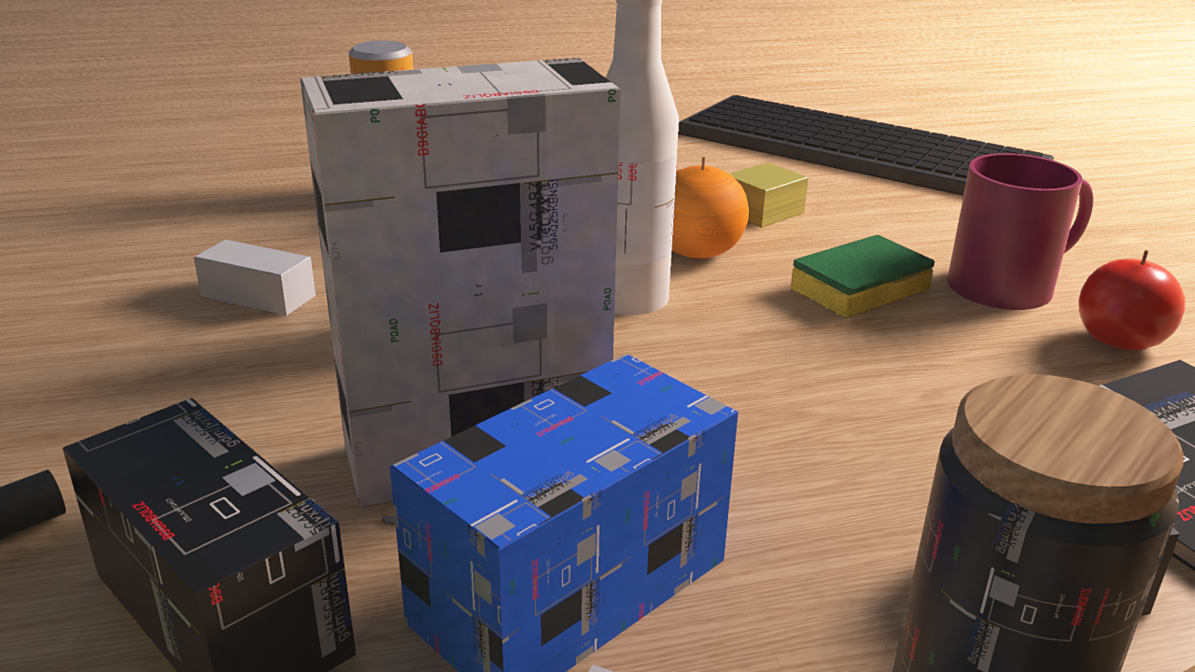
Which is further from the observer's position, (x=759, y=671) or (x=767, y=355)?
(x=767, y=355)

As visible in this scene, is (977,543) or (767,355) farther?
(767,355)

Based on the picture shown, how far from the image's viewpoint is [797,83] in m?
1.308

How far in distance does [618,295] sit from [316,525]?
14.36 inches

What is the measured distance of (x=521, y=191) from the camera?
1.660ft

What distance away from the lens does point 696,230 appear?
80.5 cm

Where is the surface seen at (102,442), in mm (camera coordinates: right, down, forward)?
(-225, 49, 477)

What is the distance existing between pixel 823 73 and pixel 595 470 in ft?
3.402

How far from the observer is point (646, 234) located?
73.0 cm

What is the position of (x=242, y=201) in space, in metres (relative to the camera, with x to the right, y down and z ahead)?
(-0.318, -0.121, 0.938)

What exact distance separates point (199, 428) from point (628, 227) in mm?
337

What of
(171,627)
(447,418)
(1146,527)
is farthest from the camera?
(447,418)

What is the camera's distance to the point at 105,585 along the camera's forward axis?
0.505 metres

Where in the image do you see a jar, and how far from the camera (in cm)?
(1040, 530), 34.2 cm

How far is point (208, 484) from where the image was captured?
1.479ft

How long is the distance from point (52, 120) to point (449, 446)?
898 millimetres

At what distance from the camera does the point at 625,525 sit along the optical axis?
0.452m

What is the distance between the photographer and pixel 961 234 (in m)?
0.785

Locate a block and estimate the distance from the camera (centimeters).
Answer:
(772, 193), 89.4 centimeters
